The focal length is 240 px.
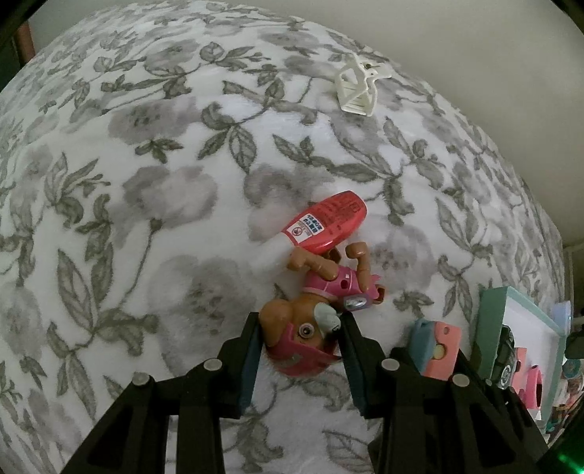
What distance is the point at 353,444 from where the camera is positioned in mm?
113

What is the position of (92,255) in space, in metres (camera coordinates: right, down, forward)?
(-0.127, 0.008, 0.115)

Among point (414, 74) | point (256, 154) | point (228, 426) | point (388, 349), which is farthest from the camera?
point (414, 74)

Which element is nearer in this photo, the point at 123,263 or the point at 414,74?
the point at 123,263

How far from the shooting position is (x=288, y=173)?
16.0 cm

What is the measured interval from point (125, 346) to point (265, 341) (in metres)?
0.086

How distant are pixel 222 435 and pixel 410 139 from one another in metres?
0.282

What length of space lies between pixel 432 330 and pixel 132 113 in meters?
0.275

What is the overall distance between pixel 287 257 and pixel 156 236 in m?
0.079

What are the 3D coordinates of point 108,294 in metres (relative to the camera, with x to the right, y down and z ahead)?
(-0.110, 0.031, 0.111)

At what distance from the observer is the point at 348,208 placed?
14.0 cm

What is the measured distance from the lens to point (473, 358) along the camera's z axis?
0.145m

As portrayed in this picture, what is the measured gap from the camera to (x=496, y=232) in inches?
7.86

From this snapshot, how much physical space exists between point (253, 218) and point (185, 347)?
8.5 cm

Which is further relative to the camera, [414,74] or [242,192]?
[414,74]

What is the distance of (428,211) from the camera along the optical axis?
179 mm

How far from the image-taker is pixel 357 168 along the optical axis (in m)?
0.174

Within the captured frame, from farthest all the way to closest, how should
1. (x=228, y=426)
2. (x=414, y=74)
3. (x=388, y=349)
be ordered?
(x=414, y=74) > (x=388, y=349) > (x=228, y=426)

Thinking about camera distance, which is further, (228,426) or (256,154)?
(256,154)

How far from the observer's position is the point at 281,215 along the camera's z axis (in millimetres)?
150

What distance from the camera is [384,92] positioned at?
222mm

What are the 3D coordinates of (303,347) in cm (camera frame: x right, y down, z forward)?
(0.5, 4.7, 9.7)

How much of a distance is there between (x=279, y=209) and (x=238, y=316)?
0.226 ft
